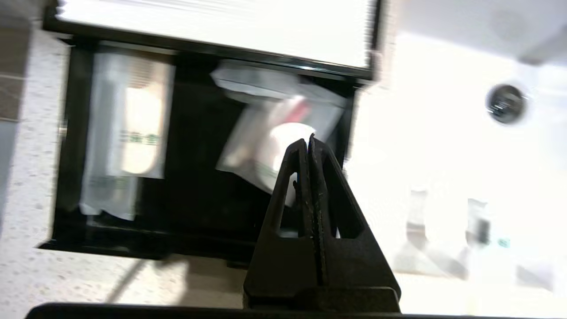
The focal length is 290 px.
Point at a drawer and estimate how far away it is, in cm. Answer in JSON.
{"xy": [201, 207], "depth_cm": 24.1}
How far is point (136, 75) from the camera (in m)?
0.222
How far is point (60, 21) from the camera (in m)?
0.176
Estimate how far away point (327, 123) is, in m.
0.234
